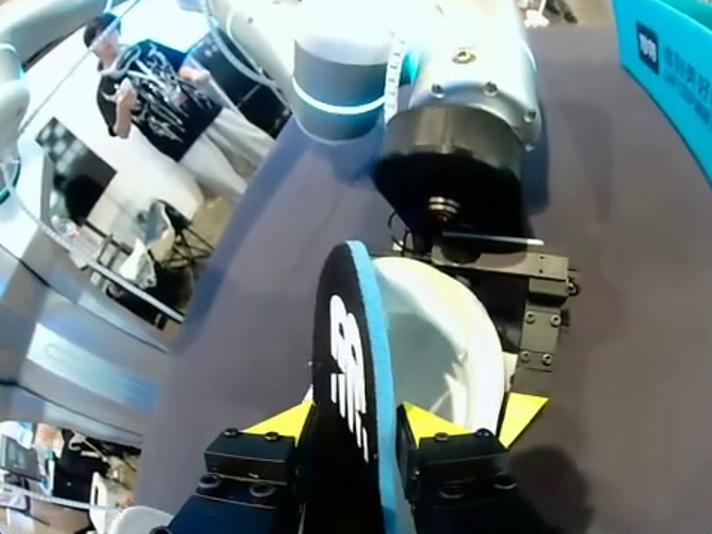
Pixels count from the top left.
**Question:** depth of the insole at pixel 346,355
**Answer:** about 105 mm

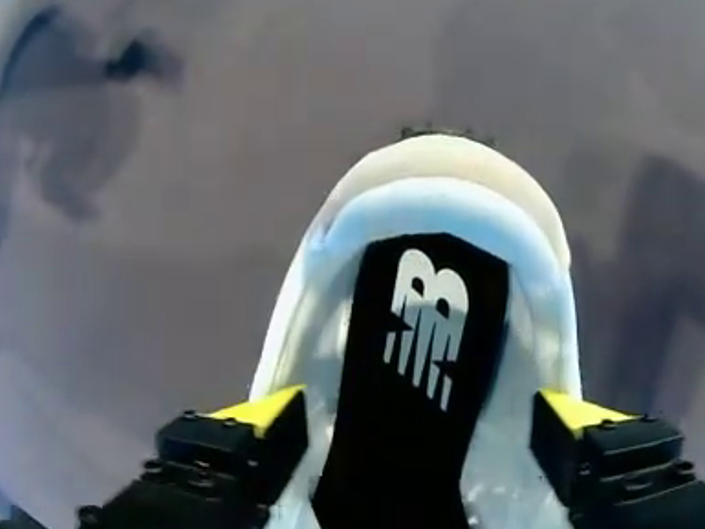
**Question:** depth of point 700,520
**Answer:** about 34 mm

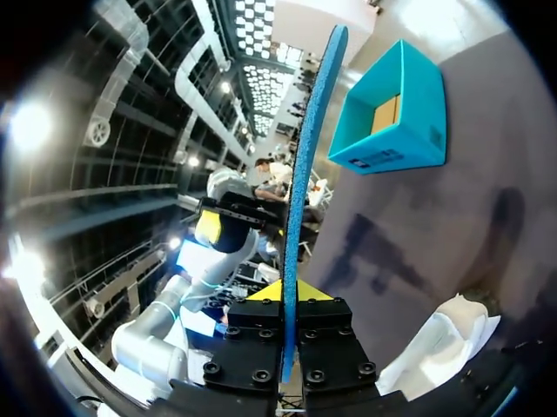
**Question:** depth of the insole at pixel 305,174
**Answer:** about 75 mm

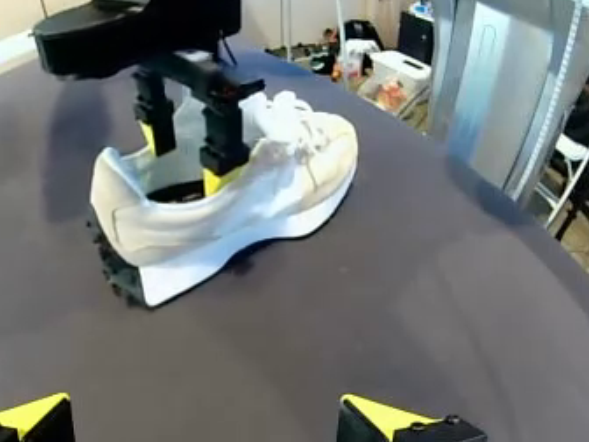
**Question:** depth of the shoe at pixel 263,190
**Answer:** about 296 mm

